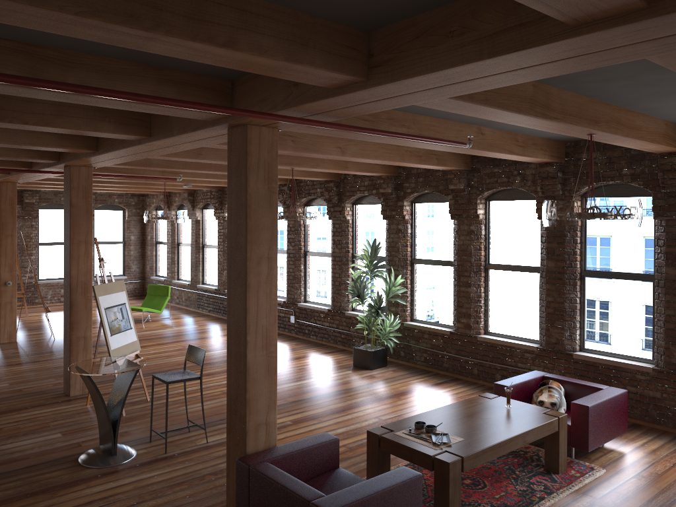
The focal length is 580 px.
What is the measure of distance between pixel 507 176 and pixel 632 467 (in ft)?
13.0

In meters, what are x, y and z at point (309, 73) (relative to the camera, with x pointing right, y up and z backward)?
(-0.15, 0.80, -3.08)

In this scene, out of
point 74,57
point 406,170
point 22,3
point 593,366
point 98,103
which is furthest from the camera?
point 406,170

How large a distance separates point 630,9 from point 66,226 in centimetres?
749

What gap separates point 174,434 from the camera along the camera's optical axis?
6427mm

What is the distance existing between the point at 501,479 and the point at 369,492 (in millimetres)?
2057

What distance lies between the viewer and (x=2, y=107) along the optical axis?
15.3 feet

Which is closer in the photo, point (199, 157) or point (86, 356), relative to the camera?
point (199, 157)

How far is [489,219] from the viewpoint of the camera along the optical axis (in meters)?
8.64

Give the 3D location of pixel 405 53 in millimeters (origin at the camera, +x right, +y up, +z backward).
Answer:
(349, 893, -3013)

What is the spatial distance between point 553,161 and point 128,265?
13815 mm

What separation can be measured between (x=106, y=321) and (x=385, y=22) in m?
5.55

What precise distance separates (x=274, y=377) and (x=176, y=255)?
1252 centimetres

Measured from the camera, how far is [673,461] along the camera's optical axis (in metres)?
5.76

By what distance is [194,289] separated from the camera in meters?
15.4

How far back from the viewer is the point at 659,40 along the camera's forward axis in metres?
2.36

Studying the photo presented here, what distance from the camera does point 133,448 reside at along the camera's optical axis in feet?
19.5

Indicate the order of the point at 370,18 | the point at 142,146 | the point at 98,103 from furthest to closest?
the point at 142,146 > the point at 98,103 > the point at 370,18

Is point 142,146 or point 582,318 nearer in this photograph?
point 142,146

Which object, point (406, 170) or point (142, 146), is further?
point (406, 170)

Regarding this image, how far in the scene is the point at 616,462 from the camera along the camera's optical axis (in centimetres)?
573

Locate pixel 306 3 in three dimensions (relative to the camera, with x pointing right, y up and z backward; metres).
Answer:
(-0.15, 1.07, -2.80)

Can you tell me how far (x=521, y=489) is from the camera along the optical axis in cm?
510
